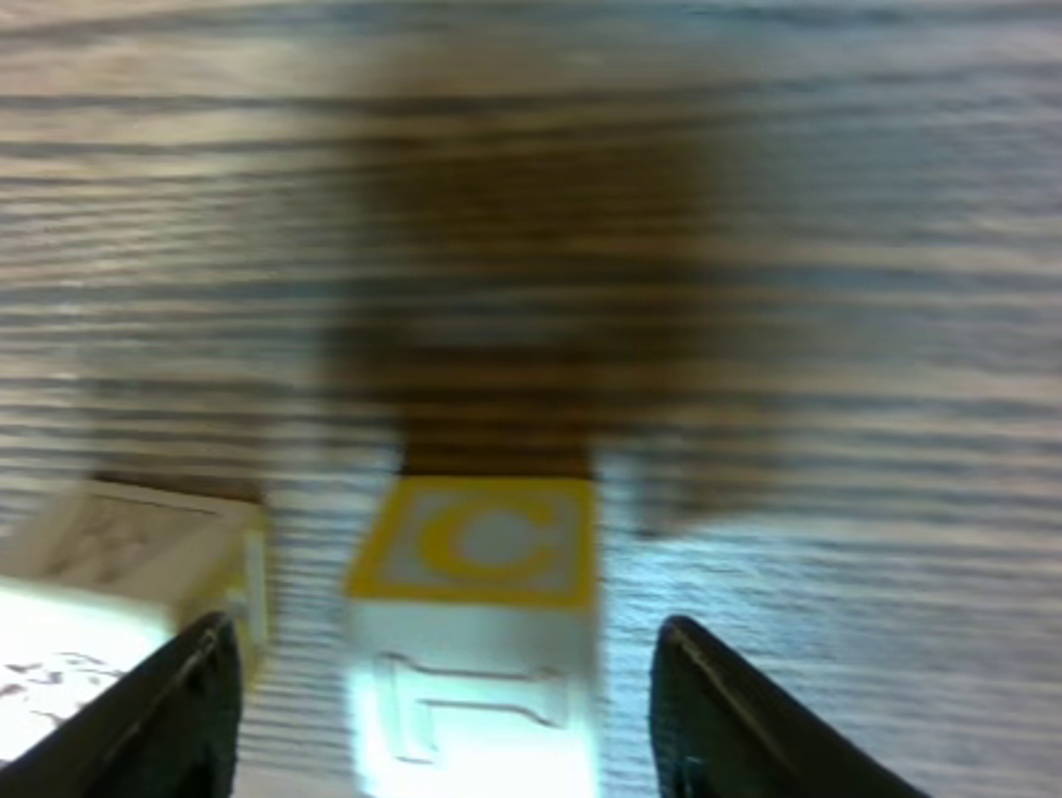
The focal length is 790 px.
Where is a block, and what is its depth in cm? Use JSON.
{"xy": [474, 583], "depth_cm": 9.0}
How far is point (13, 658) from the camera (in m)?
0.099
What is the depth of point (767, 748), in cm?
6.3
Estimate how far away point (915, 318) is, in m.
0.096
